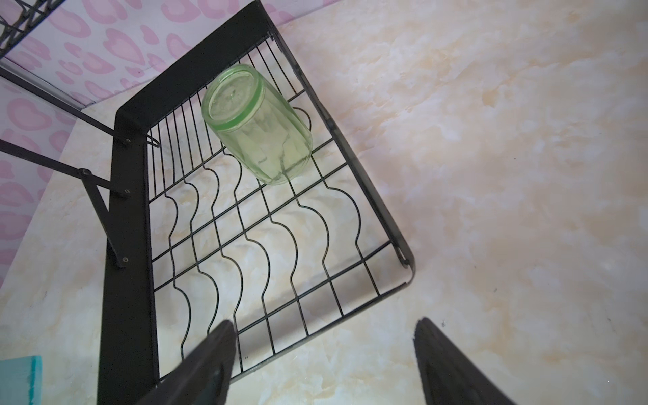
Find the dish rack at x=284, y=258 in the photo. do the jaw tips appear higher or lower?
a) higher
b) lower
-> b
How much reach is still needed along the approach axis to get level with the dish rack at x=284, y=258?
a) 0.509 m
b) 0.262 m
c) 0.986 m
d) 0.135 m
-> d
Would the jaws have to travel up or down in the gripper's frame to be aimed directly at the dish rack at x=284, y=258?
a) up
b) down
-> b
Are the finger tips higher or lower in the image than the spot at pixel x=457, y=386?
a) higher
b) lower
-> a
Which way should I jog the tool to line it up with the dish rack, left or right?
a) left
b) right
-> a
